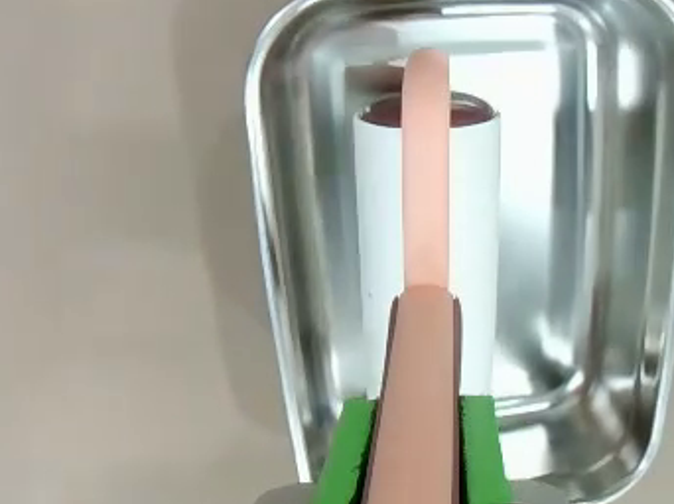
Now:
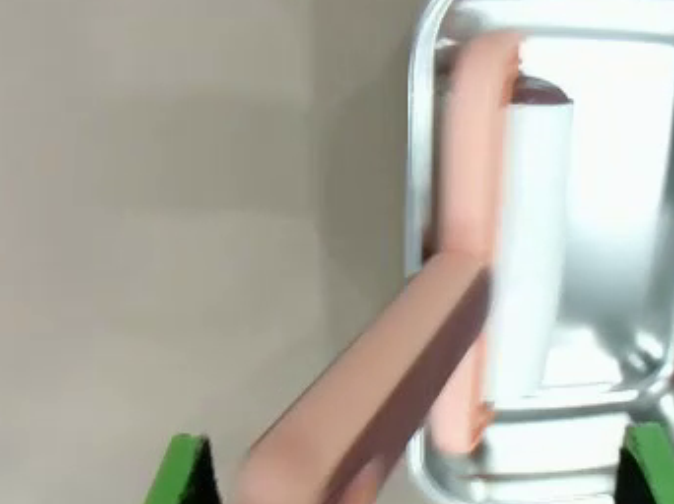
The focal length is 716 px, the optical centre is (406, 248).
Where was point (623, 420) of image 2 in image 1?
[540, 431]
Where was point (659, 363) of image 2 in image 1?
[569, 371]
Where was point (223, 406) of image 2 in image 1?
[144, 438]
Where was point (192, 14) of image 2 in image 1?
[66, 69]
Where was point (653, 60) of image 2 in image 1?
[526, 66]
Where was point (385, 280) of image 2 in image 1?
hidden
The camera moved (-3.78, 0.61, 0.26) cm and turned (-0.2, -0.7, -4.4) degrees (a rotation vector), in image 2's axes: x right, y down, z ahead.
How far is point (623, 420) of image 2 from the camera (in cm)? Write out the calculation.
Match in image 1: (540, 431)
Lens distortion: too large to triangulate
Estimated depth ~ 27.9 cm
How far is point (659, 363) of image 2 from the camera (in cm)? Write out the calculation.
Match in image 1: (569, 371)
Lens distortion: too large to triangulate
Estimated depth ~ 28.4 cm
